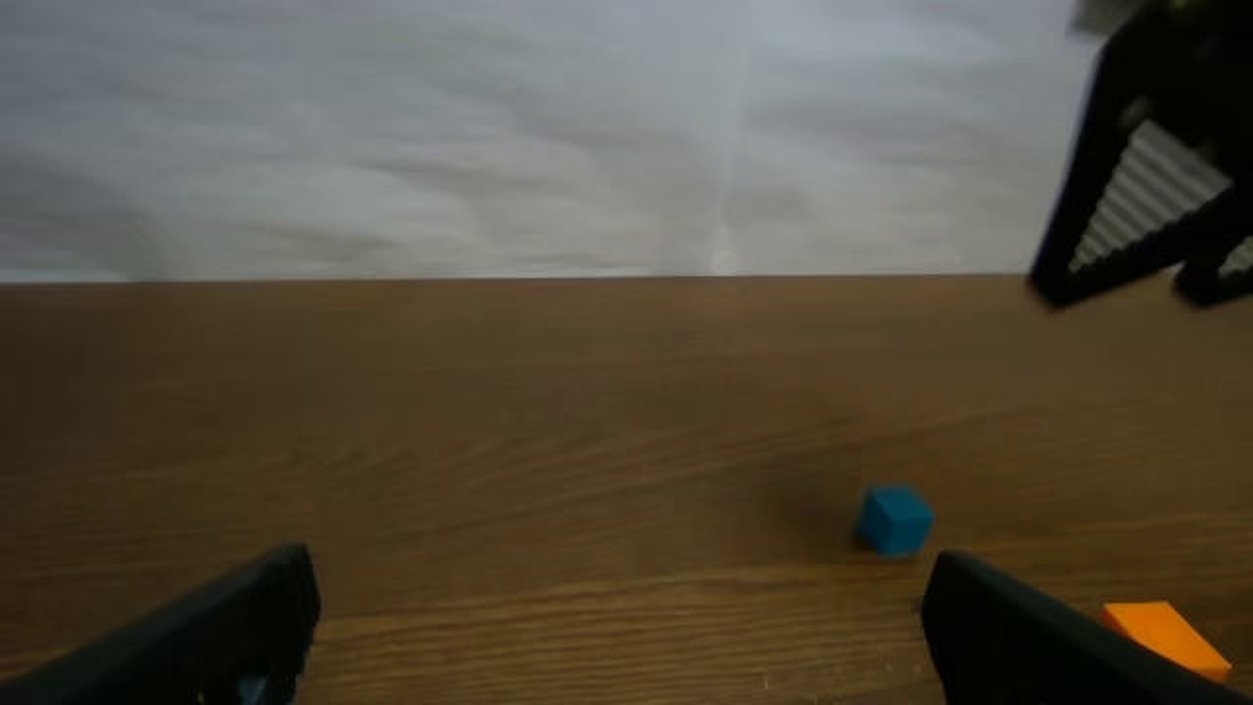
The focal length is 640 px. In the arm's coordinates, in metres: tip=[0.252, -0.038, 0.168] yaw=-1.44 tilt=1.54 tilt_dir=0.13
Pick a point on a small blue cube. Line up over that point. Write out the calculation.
Small blue cube: pixel (893, 525)
Going straight down, the gripper lands: below the image
Gap right in the image ~ 0.157 m
Gap up in the image ~ 0.191 m
Image right, in the arm's axes = (cos(yaw), sin(yaw)) = (cos(-1.44), sin(-1.44)) = (0.130, -0.991)
Image up, in the arm's axes = (-sin(yaw), cos(yaw)) = (0.991, 0.130)
Move = gap right * image right + gap up * image up = 0.157 * (0.130, -0.991) + 0.191 * (0.991, 0.130) = (0.210, -0.131) m
Goal = tip + move = (0.252, -0.038) + (0.210, -0.131) = (0.462, -0.169) m
Length of the move = sqrt(0.210**2 + (-0.131)**2) = 0.248 m
Already lined up (within 0.02 m)? 0.248 >= 0.02, so no
